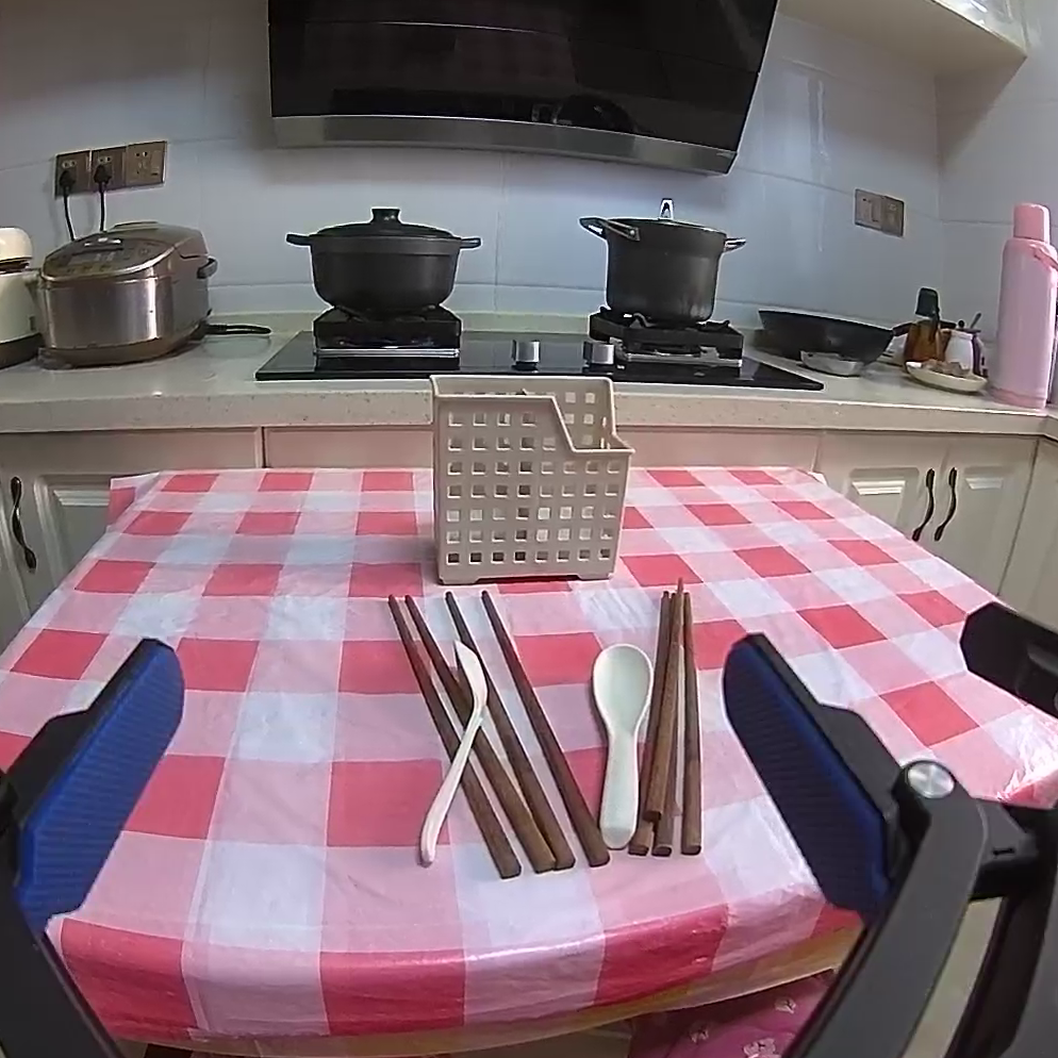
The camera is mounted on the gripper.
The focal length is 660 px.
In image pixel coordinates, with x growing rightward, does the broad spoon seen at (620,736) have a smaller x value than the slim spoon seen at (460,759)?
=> no
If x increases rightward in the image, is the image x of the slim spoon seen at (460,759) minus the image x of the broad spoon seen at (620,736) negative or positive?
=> negative
